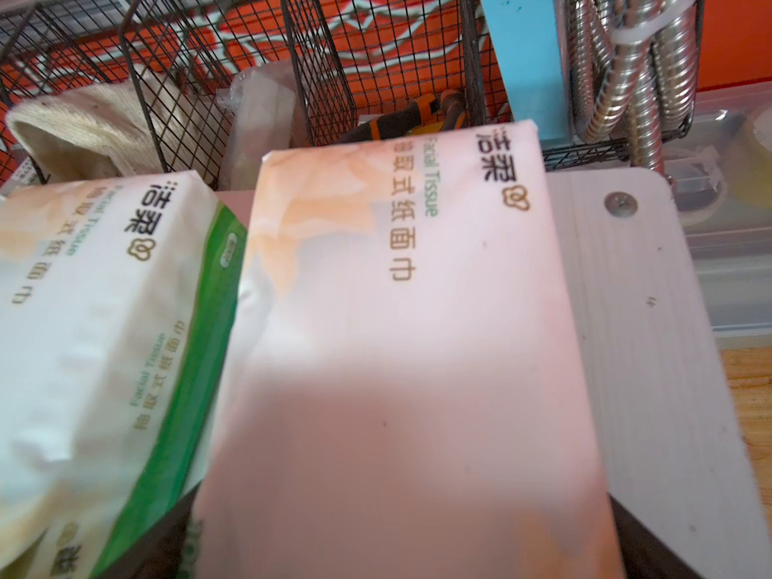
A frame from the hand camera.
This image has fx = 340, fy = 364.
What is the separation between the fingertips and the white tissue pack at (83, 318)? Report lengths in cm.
About 10.8 cm
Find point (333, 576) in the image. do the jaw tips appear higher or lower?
Higher
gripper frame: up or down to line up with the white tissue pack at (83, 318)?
Up
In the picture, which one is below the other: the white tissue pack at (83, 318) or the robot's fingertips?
The robot's fingertips
